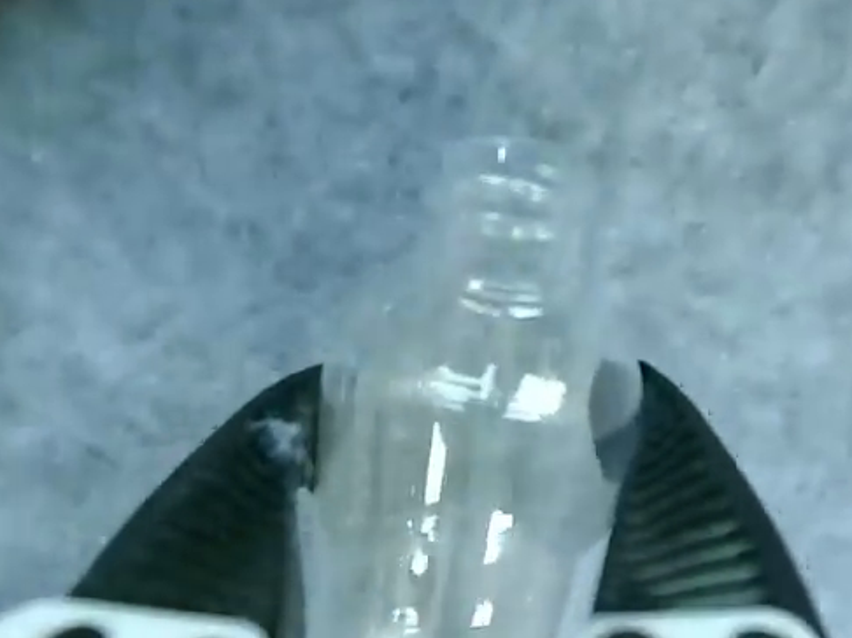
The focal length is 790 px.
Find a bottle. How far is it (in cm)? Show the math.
Pixel: (465, 496)
Edge pixels: (325, 391), (587, 405)
Span in the image = sqrt((587 - 325)**2 + (405 - 391)**2) = 262 px
Actual span ~ 4.1 cm
Distance = focal length * actual span / span in the image = 790 * 4.1 / 262 = 12.4 cm
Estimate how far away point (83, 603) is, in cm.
7.3
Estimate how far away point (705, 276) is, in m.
0.127
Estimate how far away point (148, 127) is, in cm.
11.8
